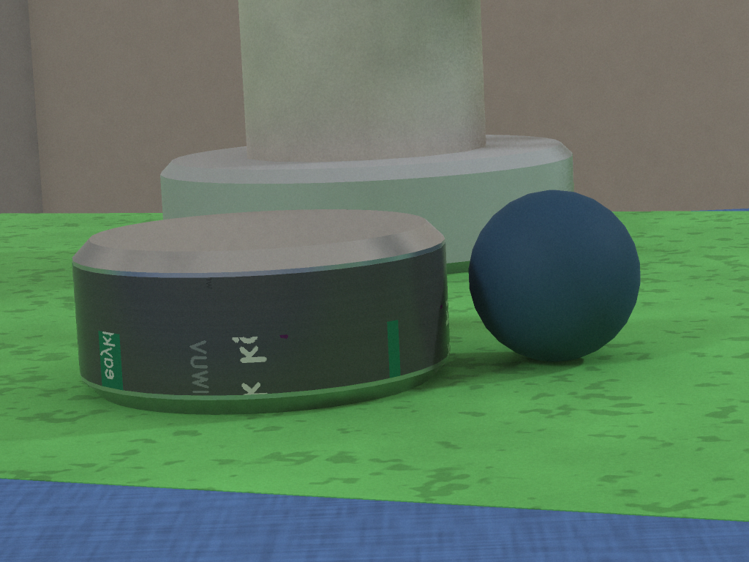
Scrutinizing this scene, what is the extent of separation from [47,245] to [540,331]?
339 millimetres

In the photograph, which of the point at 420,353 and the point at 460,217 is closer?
the point at 420,353

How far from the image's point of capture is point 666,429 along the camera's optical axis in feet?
1.26

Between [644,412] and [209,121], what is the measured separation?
419.4 cm

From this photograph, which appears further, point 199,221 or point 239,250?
point 199,221

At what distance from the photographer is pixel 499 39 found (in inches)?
160.23

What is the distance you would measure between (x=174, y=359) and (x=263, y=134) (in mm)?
239

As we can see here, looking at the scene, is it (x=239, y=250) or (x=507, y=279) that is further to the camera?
(x=507, y=279)

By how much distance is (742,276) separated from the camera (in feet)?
1.90

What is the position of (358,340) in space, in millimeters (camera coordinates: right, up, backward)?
(-3, -13, -417)

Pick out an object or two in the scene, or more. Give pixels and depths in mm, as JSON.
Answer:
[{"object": "can", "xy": [261, 310], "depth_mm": 410}]

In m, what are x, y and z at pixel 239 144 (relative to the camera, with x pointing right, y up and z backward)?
(-0.309, 0.312, -4.511)

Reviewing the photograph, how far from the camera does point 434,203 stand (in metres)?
0.60

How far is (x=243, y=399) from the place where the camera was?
1.353ft

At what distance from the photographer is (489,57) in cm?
409.0

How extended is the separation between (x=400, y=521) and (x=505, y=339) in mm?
130

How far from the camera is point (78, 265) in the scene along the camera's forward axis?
0.43 m

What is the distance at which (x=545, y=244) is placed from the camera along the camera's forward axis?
0.44 meters
